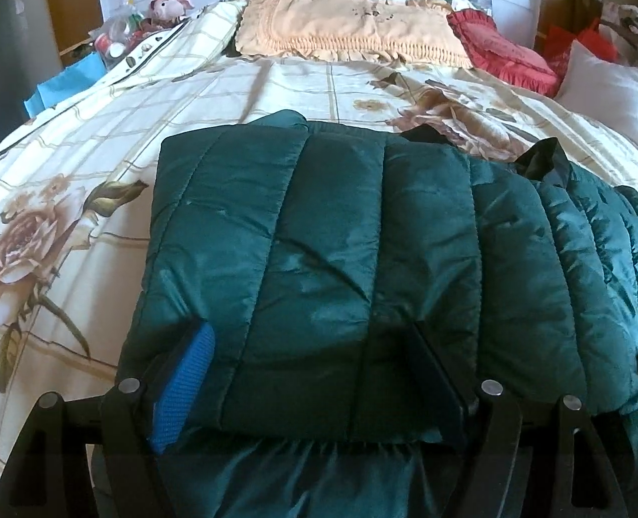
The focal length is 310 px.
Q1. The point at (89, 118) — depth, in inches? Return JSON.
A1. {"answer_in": 15.4}

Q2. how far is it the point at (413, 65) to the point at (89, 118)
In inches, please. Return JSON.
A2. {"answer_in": 29.9}

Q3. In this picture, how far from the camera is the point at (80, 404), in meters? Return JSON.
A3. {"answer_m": 0.061}

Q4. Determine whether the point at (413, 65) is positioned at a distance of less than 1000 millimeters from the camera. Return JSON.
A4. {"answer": true}

